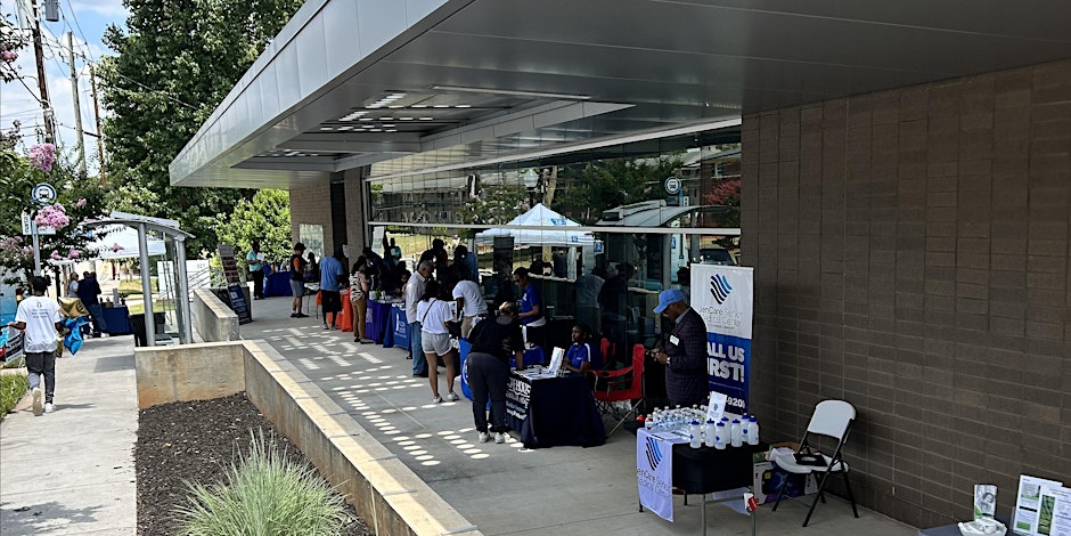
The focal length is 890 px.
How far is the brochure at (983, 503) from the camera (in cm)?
526.6
